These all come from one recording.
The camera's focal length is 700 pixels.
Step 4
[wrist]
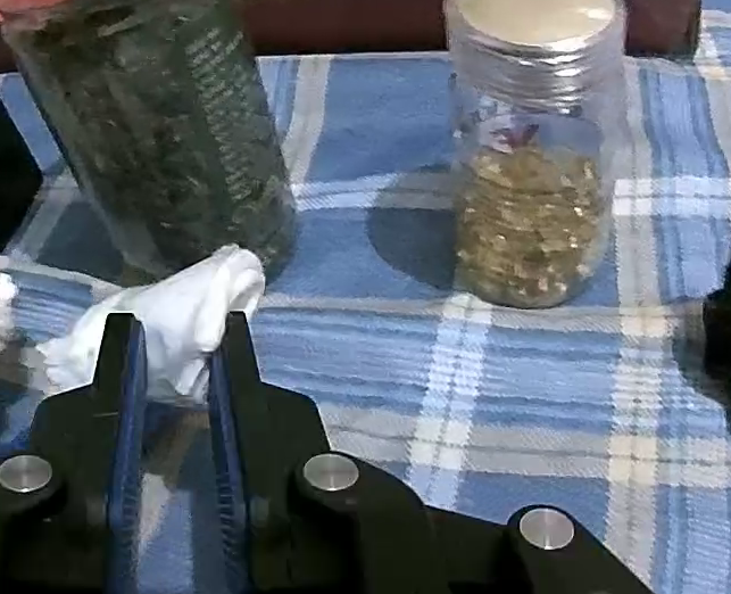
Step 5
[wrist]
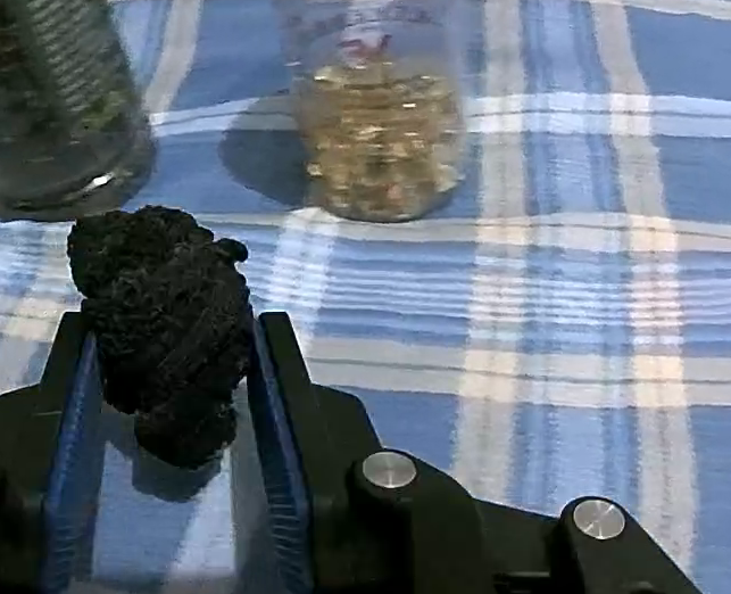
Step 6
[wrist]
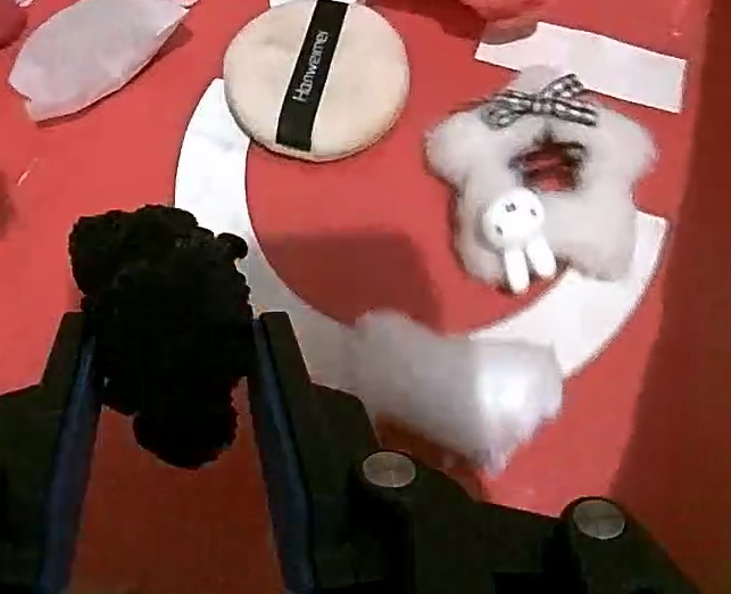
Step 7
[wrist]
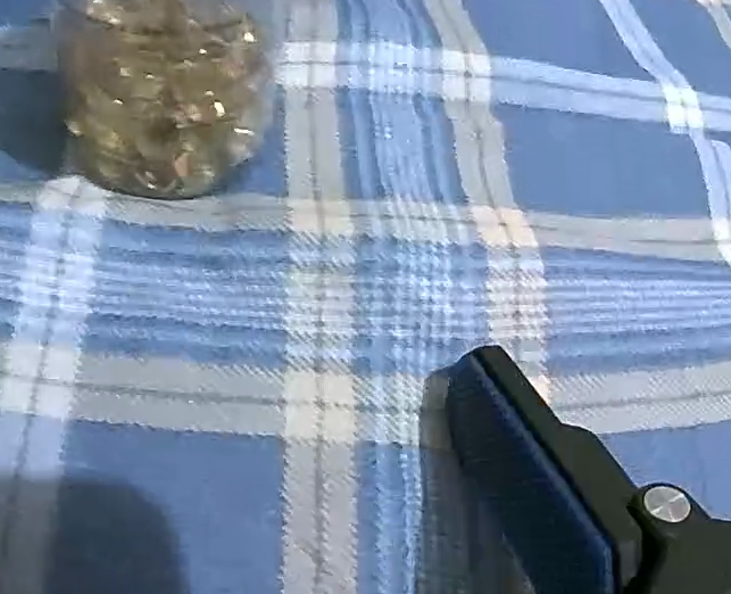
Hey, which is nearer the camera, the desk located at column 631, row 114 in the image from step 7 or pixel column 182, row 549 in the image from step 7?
pixel column 182, row 549 in the image from step 7
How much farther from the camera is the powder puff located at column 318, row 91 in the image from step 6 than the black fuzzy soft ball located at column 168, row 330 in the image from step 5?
8.2 centimetres
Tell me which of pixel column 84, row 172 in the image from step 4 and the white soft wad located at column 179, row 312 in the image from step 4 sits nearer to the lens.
the white soft wad located at column 179, row 312 in the image from step 4
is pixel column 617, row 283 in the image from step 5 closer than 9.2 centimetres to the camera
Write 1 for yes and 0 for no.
0
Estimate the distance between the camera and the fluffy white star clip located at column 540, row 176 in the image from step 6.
17.0 centimetres
